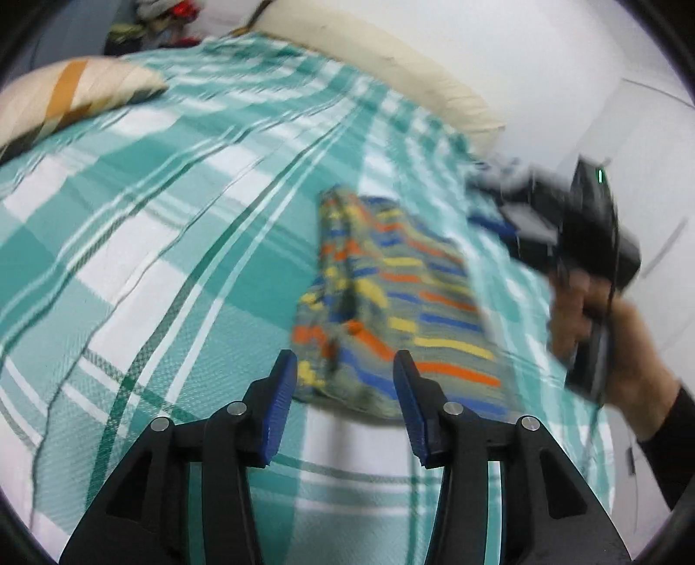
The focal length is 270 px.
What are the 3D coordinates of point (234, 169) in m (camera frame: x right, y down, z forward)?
(-0.102, -0.110, 0.218)

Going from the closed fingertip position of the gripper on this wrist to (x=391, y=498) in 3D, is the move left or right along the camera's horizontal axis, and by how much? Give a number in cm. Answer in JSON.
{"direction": "right", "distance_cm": 2.4}

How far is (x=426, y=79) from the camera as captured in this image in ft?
3.396

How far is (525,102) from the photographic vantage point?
42.81 inches

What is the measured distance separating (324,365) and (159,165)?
0.206 m

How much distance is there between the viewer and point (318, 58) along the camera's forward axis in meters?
0.880

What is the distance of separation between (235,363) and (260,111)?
439 mm

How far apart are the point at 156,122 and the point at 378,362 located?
33.6 cm

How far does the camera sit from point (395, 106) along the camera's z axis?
3.318 ft

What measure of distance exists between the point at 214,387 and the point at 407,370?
0.084m

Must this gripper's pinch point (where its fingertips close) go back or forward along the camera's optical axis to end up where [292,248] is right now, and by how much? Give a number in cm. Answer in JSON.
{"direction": "forward", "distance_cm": 6.3}

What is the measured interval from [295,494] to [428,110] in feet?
4.974

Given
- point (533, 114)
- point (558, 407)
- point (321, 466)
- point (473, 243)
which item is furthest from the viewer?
point (533, 114)

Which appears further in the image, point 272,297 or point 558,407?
point 558,407

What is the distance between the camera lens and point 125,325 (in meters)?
0.093

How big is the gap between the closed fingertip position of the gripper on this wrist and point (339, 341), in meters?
0.022

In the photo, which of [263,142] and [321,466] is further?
[263,142]

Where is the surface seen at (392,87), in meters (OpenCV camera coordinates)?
(0.243, -1.003, 1.059)

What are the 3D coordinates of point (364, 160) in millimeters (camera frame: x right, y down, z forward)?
(37, -236, 458)

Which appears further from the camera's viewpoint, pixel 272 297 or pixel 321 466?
pixel 272 297

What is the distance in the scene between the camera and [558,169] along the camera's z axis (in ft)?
4.412

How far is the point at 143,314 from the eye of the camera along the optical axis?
0.338 feet

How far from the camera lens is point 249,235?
6.99 inches

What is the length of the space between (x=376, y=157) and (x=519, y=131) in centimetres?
145.5

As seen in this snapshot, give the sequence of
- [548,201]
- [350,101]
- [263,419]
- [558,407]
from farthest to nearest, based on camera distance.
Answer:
[350,101] → [558,407] → [548,201] → [263,419]

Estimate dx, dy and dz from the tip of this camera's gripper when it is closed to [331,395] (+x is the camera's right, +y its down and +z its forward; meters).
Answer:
(-0.007, 0.022, 0.002)

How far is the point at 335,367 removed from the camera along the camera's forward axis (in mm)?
142
